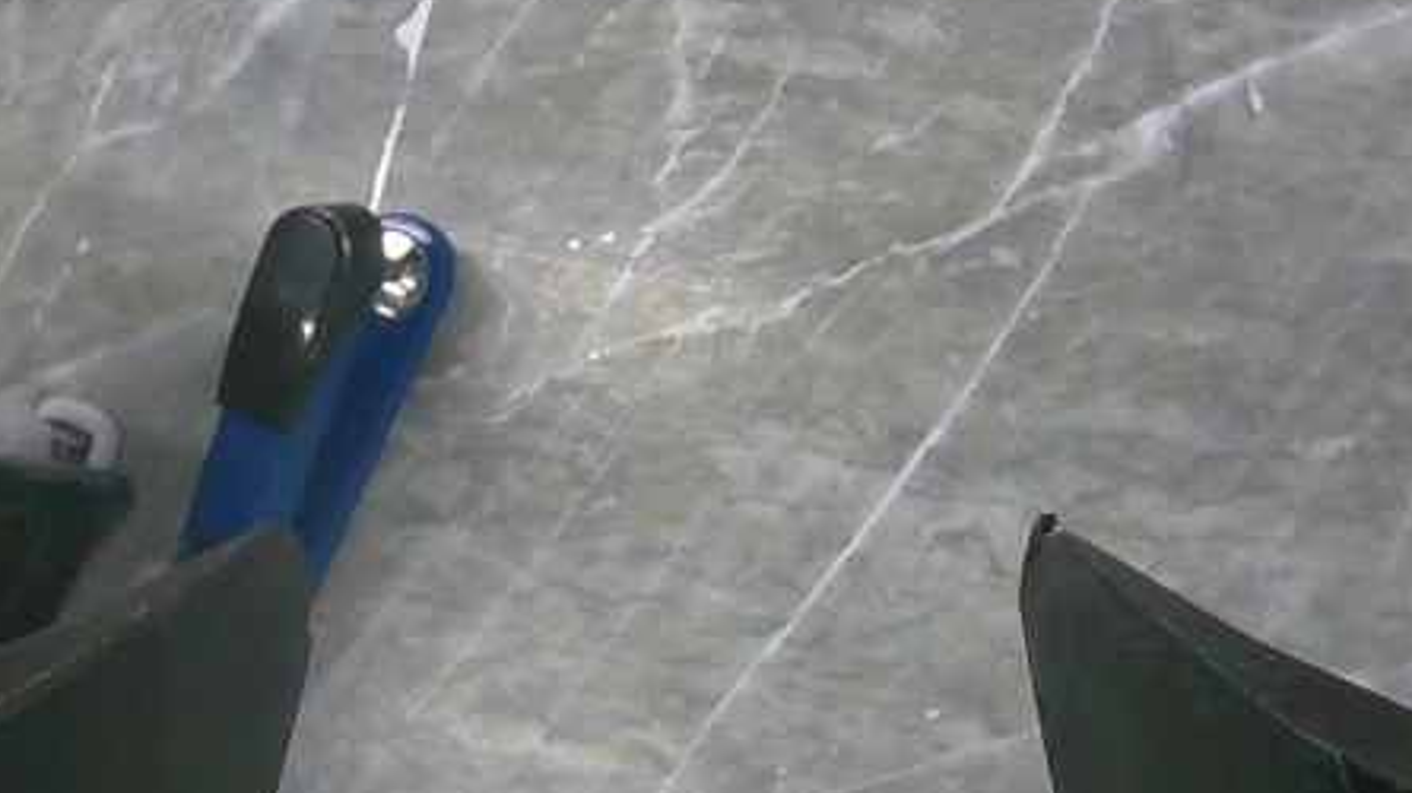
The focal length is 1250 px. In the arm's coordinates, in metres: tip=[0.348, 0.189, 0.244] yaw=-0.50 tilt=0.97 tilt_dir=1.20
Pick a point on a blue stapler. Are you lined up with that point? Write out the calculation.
Blue stapler: pixel (350, 290)
Going straight down, the gripper lands at: (845, 530)
Offset right in the picture ≈ -0.131 m
Offset up in the picture ≈ 0.067 m
Picture right, in the arm's axes = (cos(yaw), sin(yaw)) = (cos(-0.50), sin(-0.50)) = (0.878, -0.479)
Picture up, in the arm's axes = (-sin(yaw), cos(yaw)) = (0.479, 0.878)
Move = offset right * picture right + offset up * picture up = -0.131 * (0.878, -0.479) + 0.067 * (0.479, 0.878) = (-0.083, 0.122) m
New position = tip + move = (0.348, 0.189) + (-0.083, 0.122) = (0.265, 0.311) m
Length of the move = sqrt((-0.083)^2 + 0.122^2) = 0.148 m
Lined up (within 0.02 m)? 0.148 >= 0.02, so no
